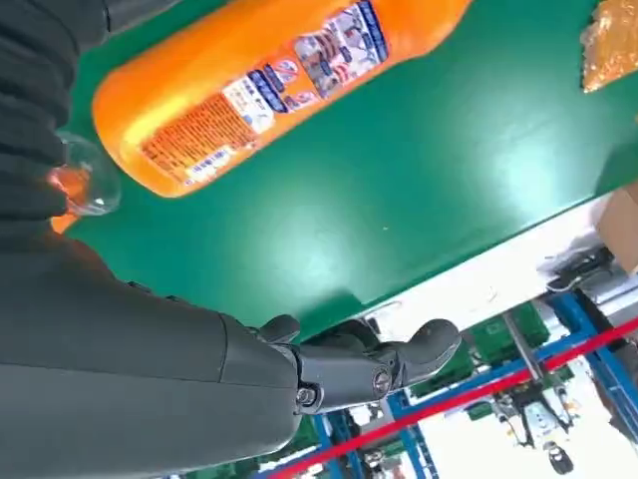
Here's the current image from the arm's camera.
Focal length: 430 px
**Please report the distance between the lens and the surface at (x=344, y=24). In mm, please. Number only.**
248

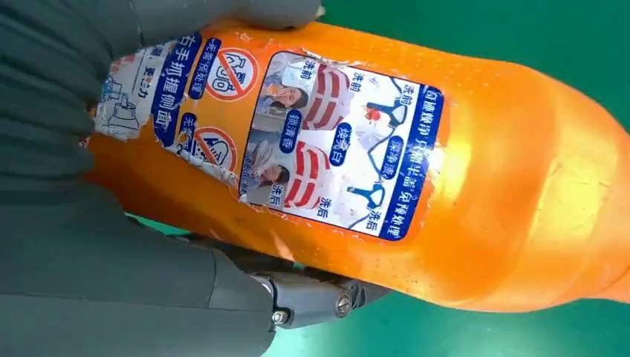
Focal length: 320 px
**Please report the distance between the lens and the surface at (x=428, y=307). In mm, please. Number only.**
167

